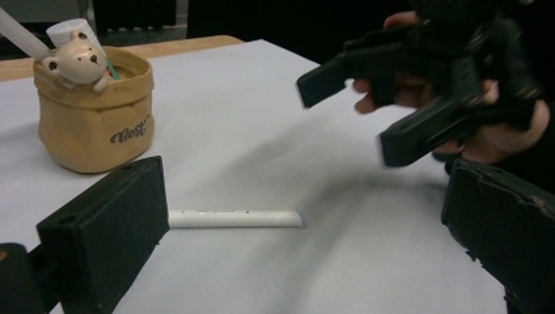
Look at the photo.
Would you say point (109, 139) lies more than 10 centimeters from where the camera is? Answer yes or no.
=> yes
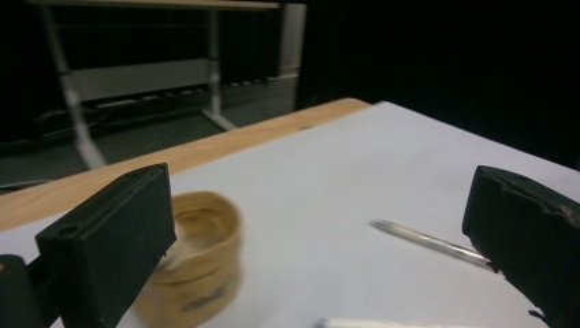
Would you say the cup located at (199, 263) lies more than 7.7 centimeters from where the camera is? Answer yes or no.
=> yes
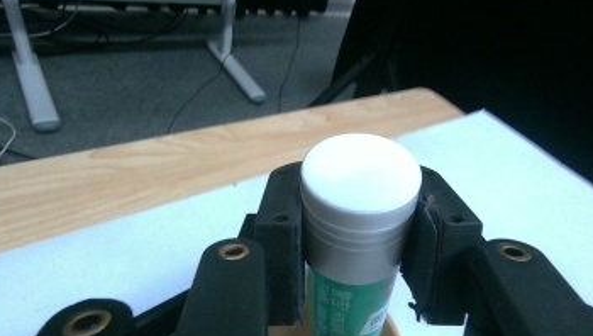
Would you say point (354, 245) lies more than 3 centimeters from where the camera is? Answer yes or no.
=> yes
